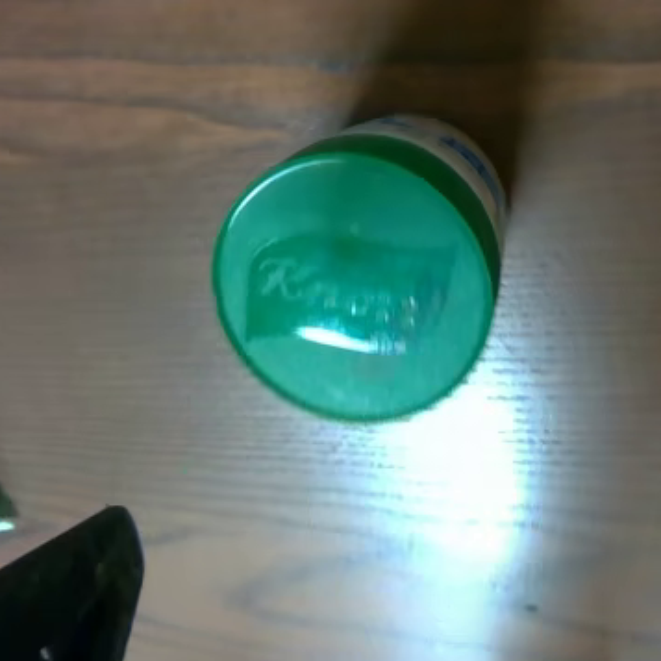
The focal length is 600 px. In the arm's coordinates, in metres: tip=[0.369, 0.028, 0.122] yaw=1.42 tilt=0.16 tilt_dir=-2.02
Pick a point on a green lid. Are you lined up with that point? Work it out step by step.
Green lid: at (356, 252)
Where the gripper would land: (451, 402)
Error right in the image ≈ -0.021 m
Error up in the image ≈ 0.035 m
Image right, in the arm's axes = (cos(yaw), sin(yaw)) = (cos(1.42), sin(1.42)) = (0.150, 0.989)
Image up, in the arm's axes = (-sin(yaw), cos(yaw)) = (-0.989, 0.150)
Move = error right × image right + error up × image up = -0.021 × (0.150, 0.989) + 0.035 × (-0.989, 0.150) = (-0.038, -0.016) m
New position = tip + move = (0.369, 0.028) + (-0.038, -0.016) = (0.331, 0.012) m
Distance to move = √((-0.038)² + (-0.016)²) = 0.041 m
Lined up (within 0.02 m)? 0.041 ≥ 0.02, so no
